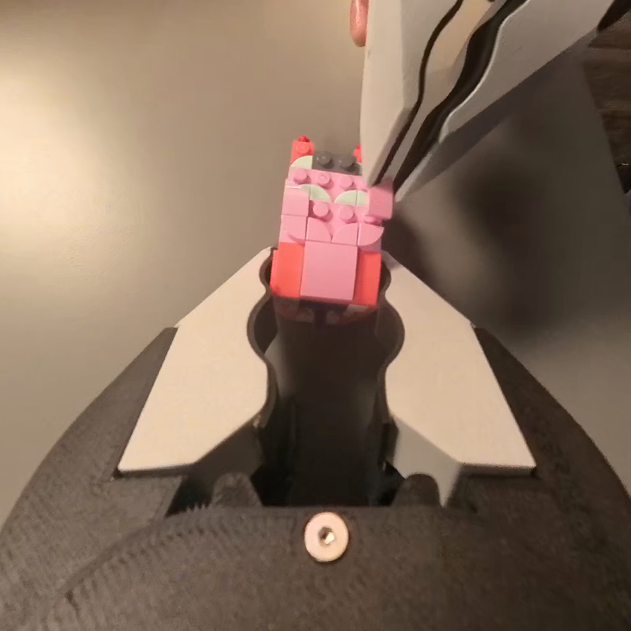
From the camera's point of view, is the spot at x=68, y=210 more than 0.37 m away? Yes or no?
No

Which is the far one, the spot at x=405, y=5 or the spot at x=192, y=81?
The spot at x=192, y=81

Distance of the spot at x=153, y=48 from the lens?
Approx. 0.173 m

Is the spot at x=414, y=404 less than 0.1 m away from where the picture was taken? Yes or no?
Yes

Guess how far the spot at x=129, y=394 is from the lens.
Approx. 0.079 m

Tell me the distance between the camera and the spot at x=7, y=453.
Approx. 0.130 m

